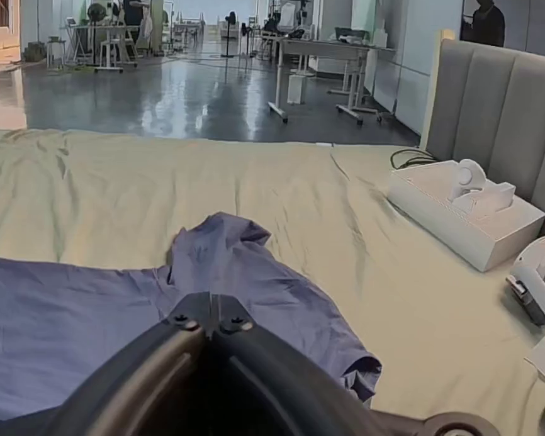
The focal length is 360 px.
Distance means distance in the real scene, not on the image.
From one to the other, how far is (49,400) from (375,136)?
3.065m

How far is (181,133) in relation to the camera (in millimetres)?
2615

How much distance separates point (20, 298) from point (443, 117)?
1098 mm

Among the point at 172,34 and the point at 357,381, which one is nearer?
the point at 357,381

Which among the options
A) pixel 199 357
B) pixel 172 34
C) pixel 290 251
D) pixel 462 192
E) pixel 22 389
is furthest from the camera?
pixel 172 34

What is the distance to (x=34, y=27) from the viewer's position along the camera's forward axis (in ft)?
17.054

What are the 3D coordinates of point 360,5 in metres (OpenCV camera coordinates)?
(1.149, -2.446, 3.716)

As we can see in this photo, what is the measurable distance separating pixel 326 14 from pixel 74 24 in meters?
4.768

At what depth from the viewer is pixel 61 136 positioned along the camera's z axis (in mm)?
899

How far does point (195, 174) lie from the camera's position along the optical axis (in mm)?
780

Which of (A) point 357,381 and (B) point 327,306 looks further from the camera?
(B) point 327,306

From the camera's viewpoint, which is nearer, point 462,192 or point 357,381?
point 357,381

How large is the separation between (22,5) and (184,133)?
588.7 cm

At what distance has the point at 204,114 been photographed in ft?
10.271

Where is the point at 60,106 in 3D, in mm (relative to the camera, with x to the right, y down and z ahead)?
(-2118, -1066, 3026)

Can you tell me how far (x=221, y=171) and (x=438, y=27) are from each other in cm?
266.4

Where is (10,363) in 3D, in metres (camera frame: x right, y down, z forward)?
(-0.264, 0.172, 0.296)

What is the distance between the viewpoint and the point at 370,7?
343.9cm

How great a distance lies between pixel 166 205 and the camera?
0.643m

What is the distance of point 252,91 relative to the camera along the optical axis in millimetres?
4217

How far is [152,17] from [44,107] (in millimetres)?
3817

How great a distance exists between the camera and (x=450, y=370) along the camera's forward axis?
0.385 m

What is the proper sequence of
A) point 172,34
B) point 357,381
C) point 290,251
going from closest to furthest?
point 357,381, point 290,251, point 172,34
